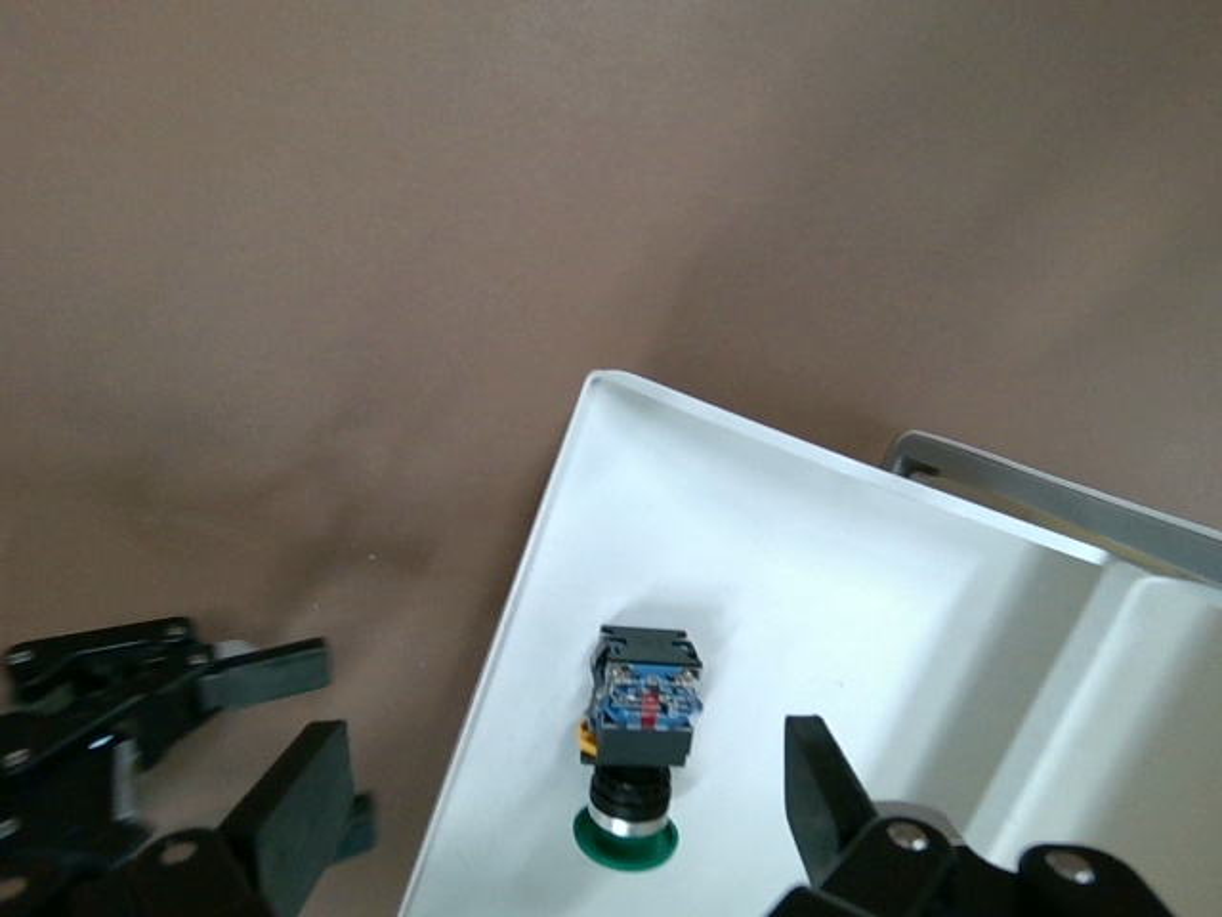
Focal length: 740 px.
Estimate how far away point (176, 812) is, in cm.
35.6
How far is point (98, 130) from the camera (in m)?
0.283
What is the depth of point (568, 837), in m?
0.291
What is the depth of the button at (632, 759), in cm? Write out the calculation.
Real size ≈ 8.4 cm
Endpoints: (613, 869), (655, 630)
Apparent size = √((655 - 613)² + (869 - 630)²) = 243 px
Distance = focal length · real size / apparent size = 740 · 8.4 / 243 = 25.6 cm
